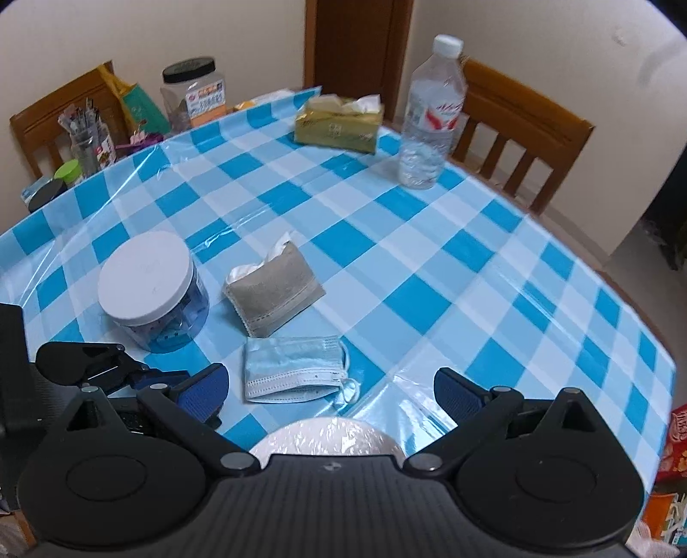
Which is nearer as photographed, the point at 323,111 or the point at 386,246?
the point at 386,246

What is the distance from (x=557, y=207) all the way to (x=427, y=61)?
1.825m

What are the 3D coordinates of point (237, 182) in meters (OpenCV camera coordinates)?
(-0.137, -0.161, 0.424)

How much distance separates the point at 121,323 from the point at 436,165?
0.416 metres

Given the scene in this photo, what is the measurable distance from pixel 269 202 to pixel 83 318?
0.280 meters

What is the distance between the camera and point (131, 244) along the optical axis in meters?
0.264

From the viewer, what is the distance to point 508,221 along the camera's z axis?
1.363 feet

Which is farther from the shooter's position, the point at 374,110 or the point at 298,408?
the point at 374,110

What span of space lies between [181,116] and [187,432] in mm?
552

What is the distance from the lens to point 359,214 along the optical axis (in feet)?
1.301

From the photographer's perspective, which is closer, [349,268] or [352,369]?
[352,369]

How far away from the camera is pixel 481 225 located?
1.324ft

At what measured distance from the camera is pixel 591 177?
4.203 ft

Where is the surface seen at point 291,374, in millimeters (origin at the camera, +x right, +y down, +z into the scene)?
(-34, 64, 250)

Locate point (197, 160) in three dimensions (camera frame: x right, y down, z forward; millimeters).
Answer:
(-221, -220, 456)

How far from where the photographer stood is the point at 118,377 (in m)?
0.193

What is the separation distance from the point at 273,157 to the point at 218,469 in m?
0.484

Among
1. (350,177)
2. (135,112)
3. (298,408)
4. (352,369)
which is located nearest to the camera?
(298,408)

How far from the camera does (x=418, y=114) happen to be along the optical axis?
1.099ft

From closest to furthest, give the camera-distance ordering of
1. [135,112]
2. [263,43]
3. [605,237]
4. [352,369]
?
[352,369] < [135,112] < [263,43] < [605,237]

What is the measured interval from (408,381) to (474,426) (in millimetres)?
218

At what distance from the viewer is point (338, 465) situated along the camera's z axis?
5.7 centimetres

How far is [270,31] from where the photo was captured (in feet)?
3.285
